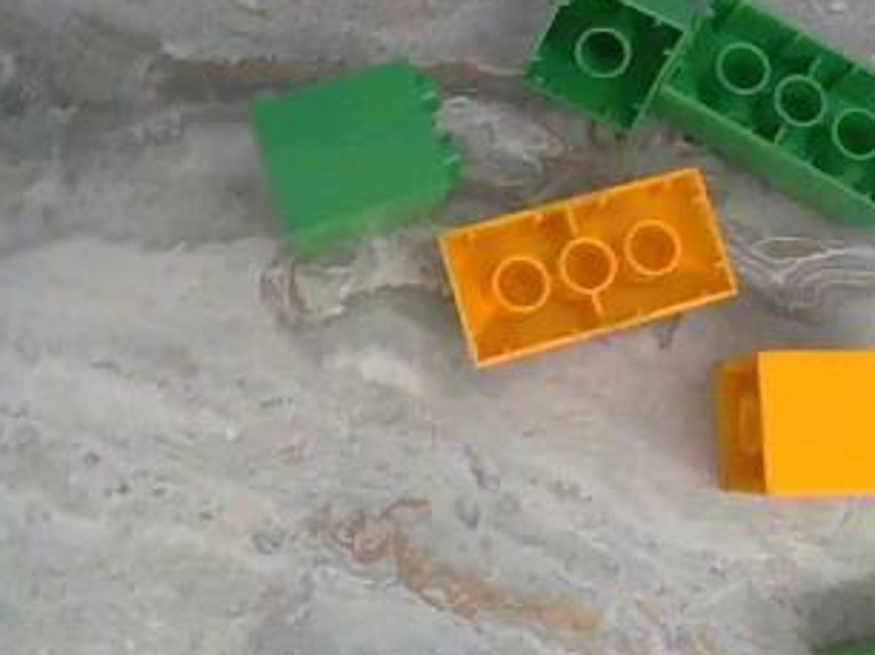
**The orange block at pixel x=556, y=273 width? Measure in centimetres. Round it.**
3 centimetres

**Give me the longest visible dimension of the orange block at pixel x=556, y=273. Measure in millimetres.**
64 millimetres

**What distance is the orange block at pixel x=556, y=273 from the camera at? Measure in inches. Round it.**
10 inches

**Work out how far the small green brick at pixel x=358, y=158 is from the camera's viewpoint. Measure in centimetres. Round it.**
25 centimetres

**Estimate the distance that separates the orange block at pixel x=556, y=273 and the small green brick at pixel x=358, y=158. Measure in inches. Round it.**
2 inches

